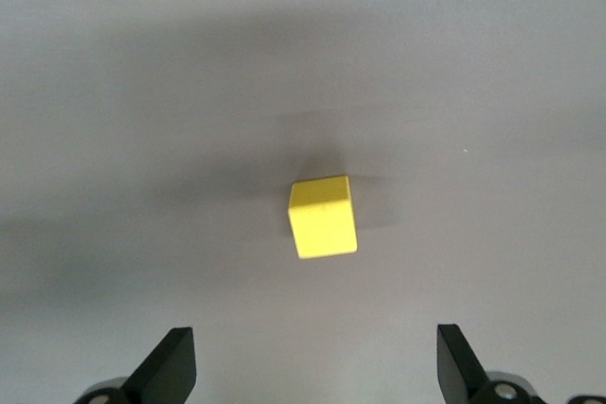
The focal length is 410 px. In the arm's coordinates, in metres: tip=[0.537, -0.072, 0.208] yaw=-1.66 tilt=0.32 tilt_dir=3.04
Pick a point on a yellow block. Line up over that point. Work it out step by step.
Yellow block: at (321, 205)
Where the gripper would land: (328, 150)
Error right in the image ≈ -0.006 m
Error up in the image ≈ -0.028 m
Image right, in the arm's axes = (cos(yaw), sin(yaw)) = (cos(-1.66), sin(-1.66)) = (-0.089, -0.996)
Image up, in the arm's axes = (-sin(yaw), cos(yaw)) = (0.996, -0.089)
Move = error right × image right + error up × image up = -0.006 × (-0.089, -0.996) + (-0.028) × (0.996, -0.089) = (-0.027, 0.008) m
Goal = tip + move = (0.537, -0.072) + (-0.027, 0.008) = (0.510, -0.064) m
Distance to move = √((-0.027)² + 0.008²) = 0.028 m
Lined up before moving (within 0.02 m)? 0.028 ≥ 0.02, so no
